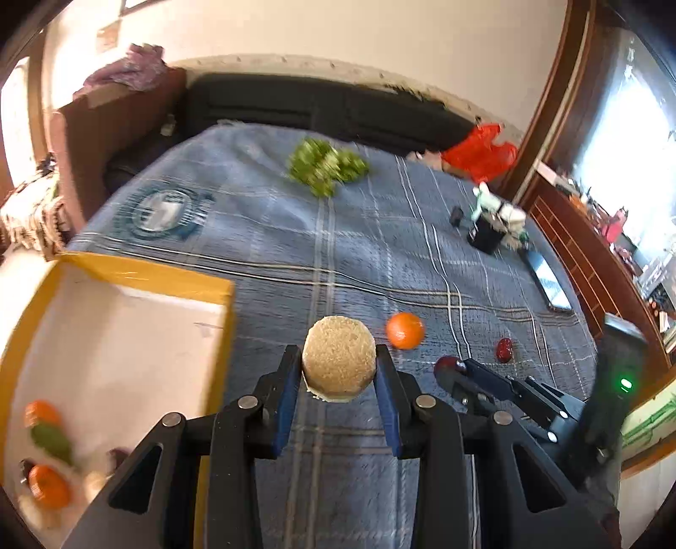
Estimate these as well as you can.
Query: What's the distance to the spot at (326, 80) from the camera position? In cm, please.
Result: 111.4 centimetres.
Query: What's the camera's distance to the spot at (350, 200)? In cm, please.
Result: 39.0 centimetres.
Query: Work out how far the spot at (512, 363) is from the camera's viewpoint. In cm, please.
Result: 24.5 centimetres.
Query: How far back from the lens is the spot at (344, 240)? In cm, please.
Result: 30.9 centimetres.
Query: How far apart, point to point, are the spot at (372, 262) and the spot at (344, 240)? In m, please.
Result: 0.043 metres.
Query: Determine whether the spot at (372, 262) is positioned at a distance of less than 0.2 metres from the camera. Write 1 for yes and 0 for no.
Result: 0
